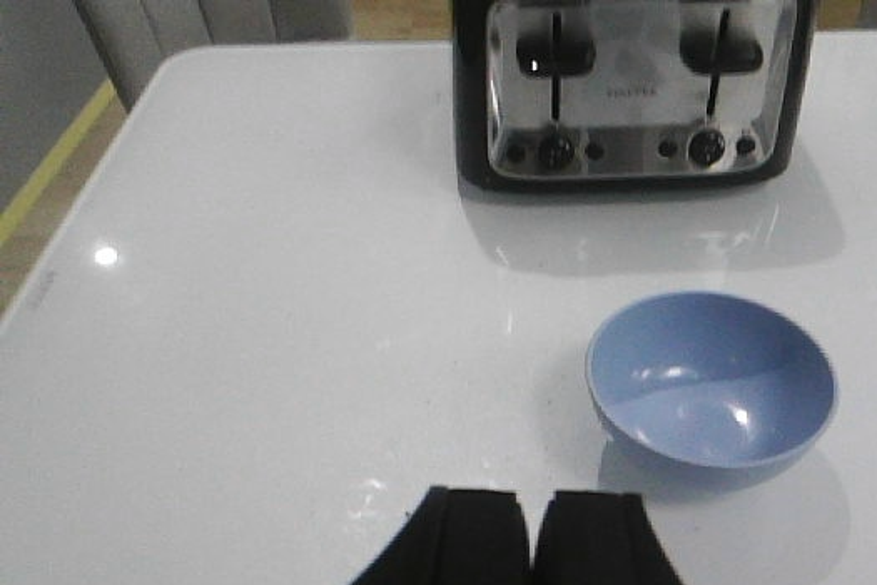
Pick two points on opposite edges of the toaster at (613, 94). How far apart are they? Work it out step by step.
Physical span ≈ 25.6 cm
Edge pixels: (455, 94), (800, 94)
Span in pixels = 800 - 455 = 345 px
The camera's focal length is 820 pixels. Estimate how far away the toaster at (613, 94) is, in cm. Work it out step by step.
Distance = focal length * physical span / span in pixels = 820 * 25.6 / 345 = 60.8 cm
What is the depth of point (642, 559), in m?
0.099
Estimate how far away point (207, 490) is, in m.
0.463
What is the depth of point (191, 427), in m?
0.496
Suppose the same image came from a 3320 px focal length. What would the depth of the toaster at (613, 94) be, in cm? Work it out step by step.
Distance = focal length * physical span / span in pixels = 3320 * 25.6 / 345 = 246.4 cm
